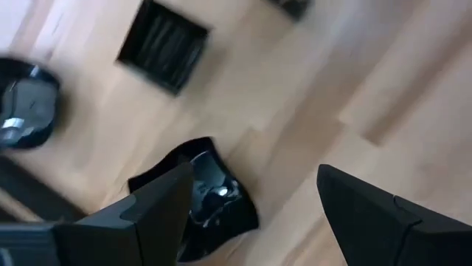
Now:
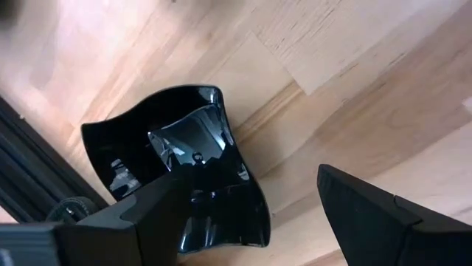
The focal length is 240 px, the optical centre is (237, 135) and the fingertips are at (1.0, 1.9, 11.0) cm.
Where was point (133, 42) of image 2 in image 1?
[148, 127]
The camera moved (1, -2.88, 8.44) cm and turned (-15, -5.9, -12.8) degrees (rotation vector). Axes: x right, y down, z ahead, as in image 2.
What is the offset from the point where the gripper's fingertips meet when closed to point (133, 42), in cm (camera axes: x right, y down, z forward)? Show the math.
Same point in image 1: (148, 127)
Lens distortion: small
Without the rotation = (148, 127) rotated by (15, 5.9, 12.8) degrees = (182, 46)
Disparity in x = 182 − 133 = 49 px
Pixels from centre = 182 − 237 = -55 px
Depth = (focal length × move right − pixels from centre × move ahead) / disparity = (240 × 1 − (-55) × 8.44) / 49 = (240 − (-464.2)) / 49 = 704.2 / 49 = 14.4 cm
Right of the camera = (x − centre x) × depth / focal length = (133 − 237) × 14.4 / 240 = -6.2 cm
Down from the camera = (y − centre y) × depth / focal length = (42 − 135) × 14.4 / 240 = -5.6 cm
Offset = (right, down, depth) − fingertips = (-6.2, -5.6, 14.4) − (1.0, 1.9, 11.0) = (-7.2, -7.5, 3.4) cm
If I closed now, would that point be between the fingertips? no
